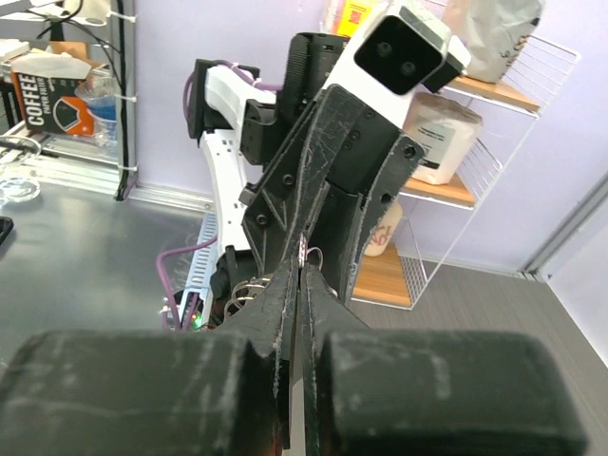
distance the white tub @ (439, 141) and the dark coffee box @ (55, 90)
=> approx. 78.7 centimeters
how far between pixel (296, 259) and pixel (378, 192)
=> approx. 8.2 centimeters
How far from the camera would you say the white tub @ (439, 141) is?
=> approx. 54.3 centimeters
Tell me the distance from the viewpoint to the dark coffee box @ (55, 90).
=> approx. 78.6 centimeters
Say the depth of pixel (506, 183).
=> approx. 81.1 centimeters
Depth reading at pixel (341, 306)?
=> approx. 9.7 centimeters
